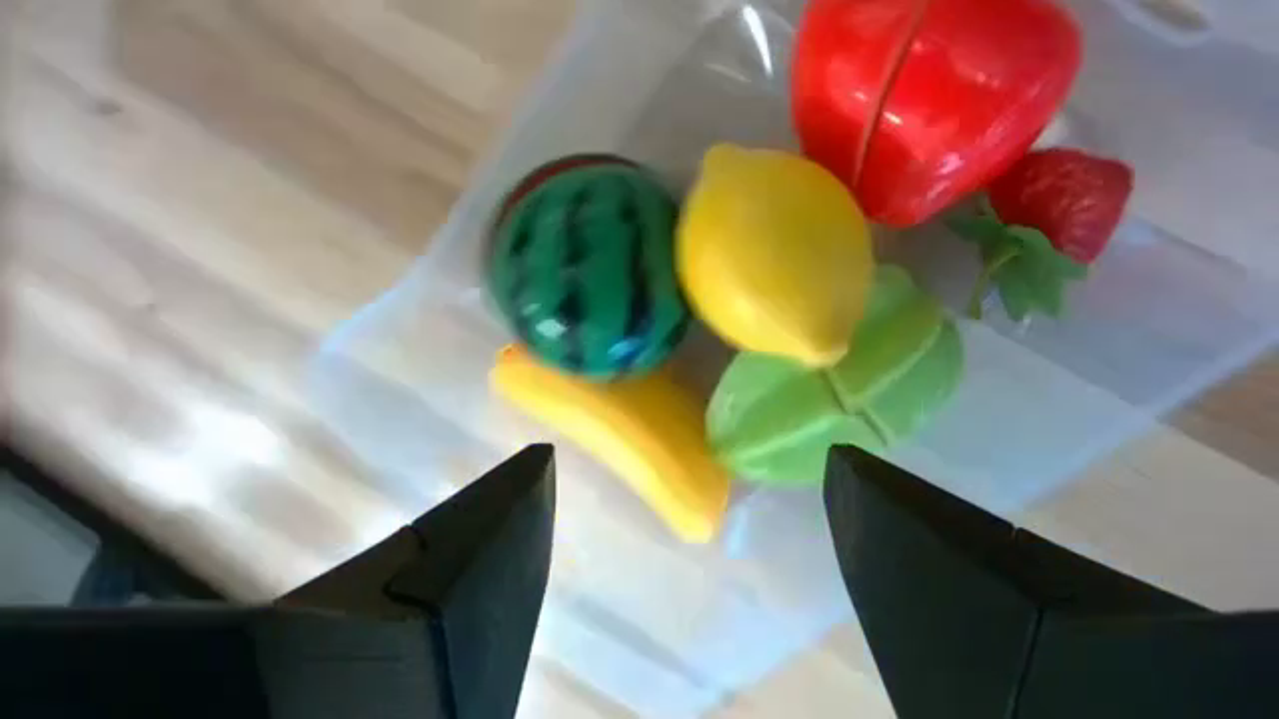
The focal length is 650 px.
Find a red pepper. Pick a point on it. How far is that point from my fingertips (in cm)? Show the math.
Where the fingertips would meet: pixel (704, 478), depth ≈ 11.0 cm
Red pepper: pixel (924, 96), depth ≈ 12.7 cm
Forward = object depth - fingertip depth = 12.7 - 11.0 = 1.7 cm
Right of the fingertips ≈ 4.5 cm
Down from the fingertips ≈ -7.2 cm
Straight-line distance = √(forward² + right² + down²) = √(1.7² + 4.5² + (-7.2)²) = 8.7 cm
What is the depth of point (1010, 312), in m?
0.173
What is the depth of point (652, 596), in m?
0.264
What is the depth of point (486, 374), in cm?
25.6
